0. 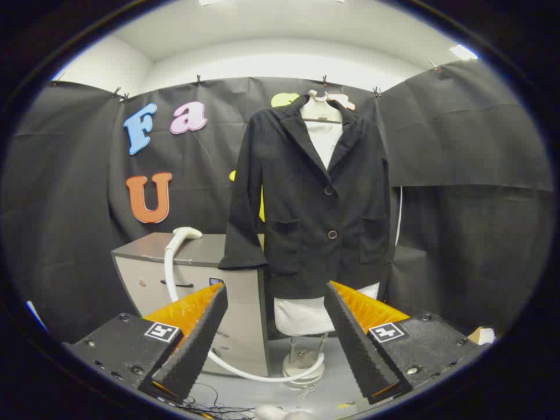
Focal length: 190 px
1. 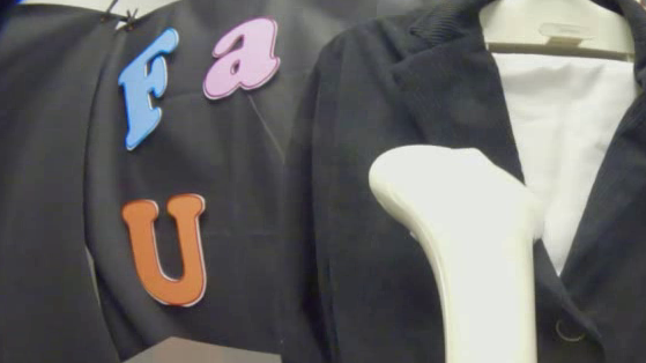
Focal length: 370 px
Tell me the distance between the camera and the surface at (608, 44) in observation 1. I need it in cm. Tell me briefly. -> Roughly 22.4 centimetres from the viewpoint.
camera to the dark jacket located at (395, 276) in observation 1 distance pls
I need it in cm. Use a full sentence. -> The dark jacket located at (395, 276) in observation 1 sits about 22.2 centimetres away.
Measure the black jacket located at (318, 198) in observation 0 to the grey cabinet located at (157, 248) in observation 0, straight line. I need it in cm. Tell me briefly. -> Close to 53.3 centimetres.
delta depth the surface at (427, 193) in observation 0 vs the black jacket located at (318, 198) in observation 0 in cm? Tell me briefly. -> About 29.8 centimetres further away.
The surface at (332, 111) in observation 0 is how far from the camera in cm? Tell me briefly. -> About 50.6 centimetres.
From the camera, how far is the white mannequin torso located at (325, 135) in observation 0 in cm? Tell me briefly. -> Close to 48.7 centimetres.
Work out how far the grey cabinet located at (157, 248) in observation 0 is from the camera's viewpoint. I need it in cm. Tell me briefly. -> Close to 51.5 centimetres.
